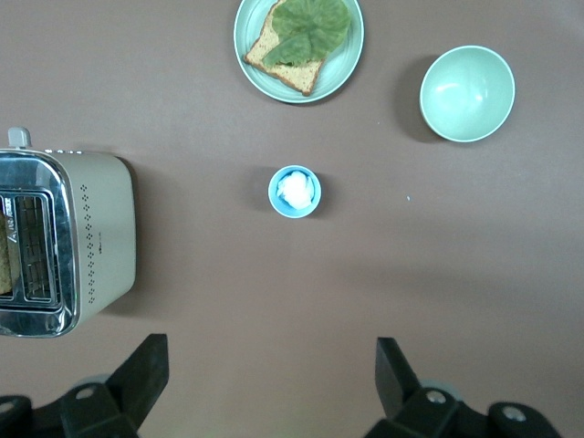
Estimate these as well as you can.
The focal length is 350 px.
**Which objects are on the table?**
A toaster, a plate with bread and a green leaf, a mint-green bowl, and a small blue dish with something white in it

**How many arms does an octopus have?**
An octopus has eight arms.

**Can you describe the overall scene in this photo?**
The photo looks down on a plain greyish-brown surface with a few kitchen items spread across it, including a toaster on the left and some food on a plate at the top. Two dark gripper parts reach in from the bottom edge.

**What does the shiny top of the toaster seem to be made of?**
It seems to be made of polished metal.

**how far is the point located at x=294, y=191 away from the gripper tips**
Approximately 408 millimeters.

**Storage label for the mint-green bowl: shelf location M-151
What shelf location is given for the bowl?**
M-151

